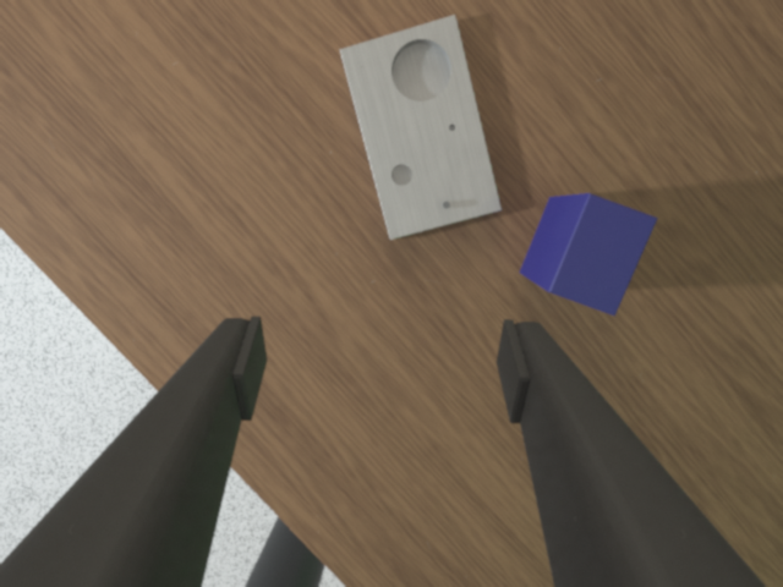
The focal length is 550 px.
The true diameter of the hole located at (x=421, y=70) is 3.9 cm.
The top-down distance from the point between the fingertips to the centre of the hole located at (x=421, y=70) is 11.8 cm.
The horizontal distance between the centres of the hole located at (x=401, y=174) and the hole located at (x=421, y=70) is 6.8 cm.
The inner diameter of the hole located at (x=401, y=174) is 1.4 cm.
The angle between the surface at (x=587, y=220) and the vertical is 89°.
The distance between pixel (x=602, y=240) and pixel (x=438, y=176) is 12.4 cm.
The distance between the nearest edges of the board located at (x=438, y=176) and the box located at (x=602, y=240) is 2.9 cm.
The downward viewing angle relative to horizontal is 81°.
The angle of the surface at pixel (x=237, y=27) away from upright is 90°.
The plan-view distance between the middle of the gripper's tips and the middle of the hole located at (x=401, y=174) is 5.1 cm.
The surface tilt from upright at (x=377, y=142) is 90°.
